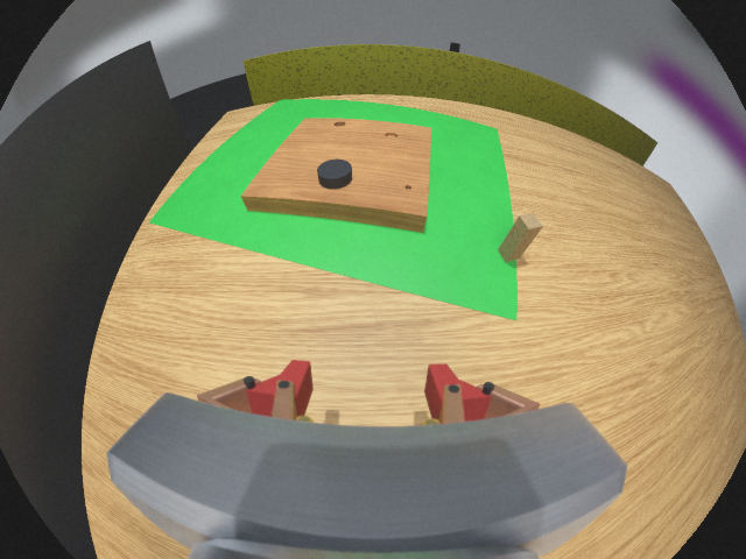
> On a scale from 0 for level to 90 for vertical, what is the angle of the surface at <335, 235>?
0°
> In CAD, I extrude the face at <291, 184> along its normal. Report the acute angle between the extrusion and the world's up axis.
0°
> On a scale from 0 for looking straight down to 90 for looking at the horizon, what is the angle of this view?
30°
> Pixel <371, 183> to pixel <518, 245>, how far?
16.7cm
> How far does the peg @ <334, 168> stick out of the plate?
1.5cm
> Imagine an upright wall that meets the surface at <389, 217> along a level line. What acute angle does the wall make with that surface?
1°
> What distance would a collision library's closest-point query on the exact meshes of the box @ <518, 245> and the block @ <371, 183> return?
8.5cm
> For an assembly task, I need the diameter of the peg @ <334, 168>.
3.8cm
